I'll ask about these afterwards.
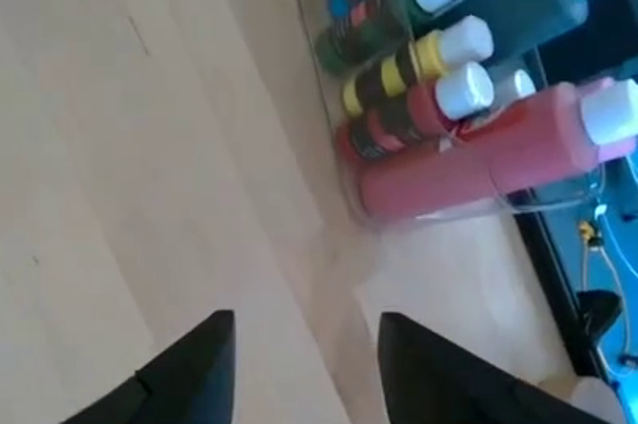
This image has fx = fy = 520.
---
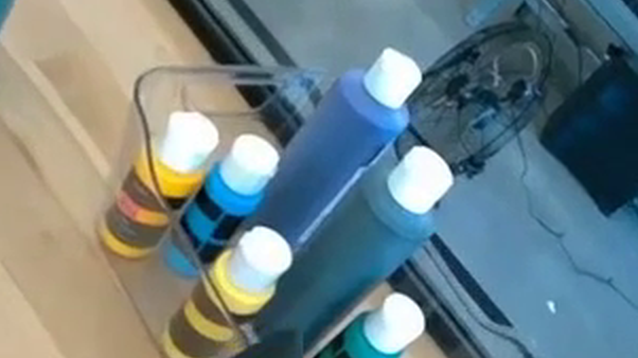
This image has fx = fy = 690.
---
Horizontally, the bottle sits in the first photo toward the right.
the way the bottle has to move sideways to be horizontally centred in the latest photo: right.
